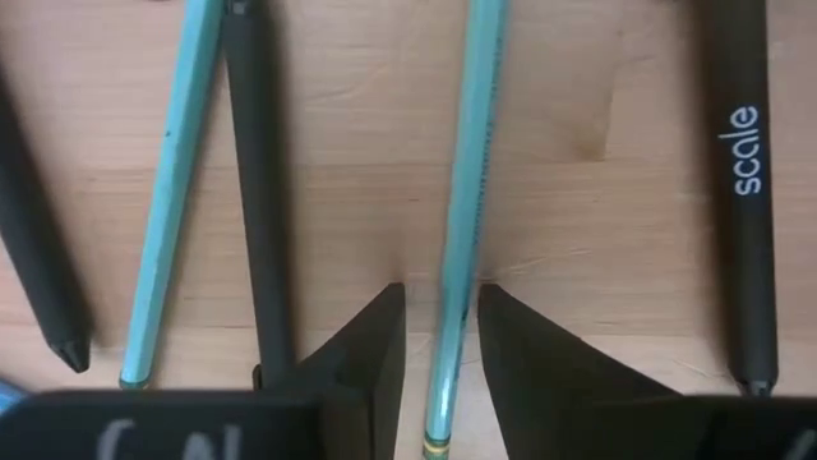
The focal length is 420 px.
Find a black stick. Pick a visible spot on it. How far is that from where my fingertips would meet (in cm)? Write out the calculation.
Where the fingertips would meet: pixel (446, 298), depth ≈ 10.9 cm
Black stick: pixel (255, 179), depth ≈ 8.9 cm
Forward = object depth - fingertip depth = 8.9 - 10.9 = -2.0 cm
Right of the fingertips ≈ -4.3 cm
Down from the fingertips ≈ -2.9 cm
Total distance = √(forward² + right² + down²) = √((-2.0)² + (-4.3)² + (-2.9)²) = 5.6 cm
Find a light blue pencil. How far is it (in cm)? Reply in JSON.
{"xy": [462, 219], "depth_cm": 9.2}
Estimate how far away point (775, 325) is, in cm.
9.3
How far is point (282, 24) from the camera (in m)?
0.081
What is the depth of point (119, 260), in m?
0.105
